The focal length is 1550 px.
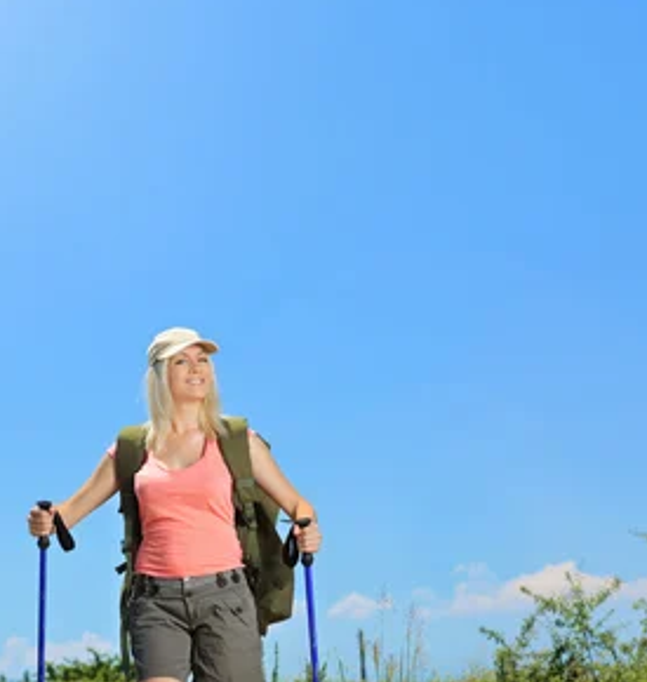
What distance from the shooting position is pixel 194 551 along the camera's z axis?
8343 millimetres

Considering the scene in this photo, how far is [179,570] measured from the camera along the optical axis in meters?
8.31

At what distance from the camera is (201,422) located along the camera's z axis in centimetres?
864

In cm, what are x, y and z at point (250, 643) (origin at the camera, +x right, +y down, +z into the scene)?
(-40, 164, 842)

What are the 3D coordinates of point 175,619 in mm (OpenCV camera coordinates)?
(-796, 1494, 8308)

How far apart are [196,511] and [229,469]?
0.37 meters

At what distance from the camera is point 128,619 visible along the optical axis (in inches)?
334

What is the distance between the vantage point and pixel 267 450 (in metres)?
8.92

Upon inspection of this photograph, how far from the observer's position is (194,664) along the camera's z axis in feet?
27.6

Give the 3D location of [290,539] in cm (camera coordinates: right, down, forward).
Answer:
(-19, 115, 899)

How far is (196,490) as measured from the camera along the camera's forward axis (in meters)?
8.41

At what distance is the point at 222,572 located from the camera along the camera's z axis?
330 inches

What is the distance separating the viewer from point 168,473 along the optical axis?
27.7ft
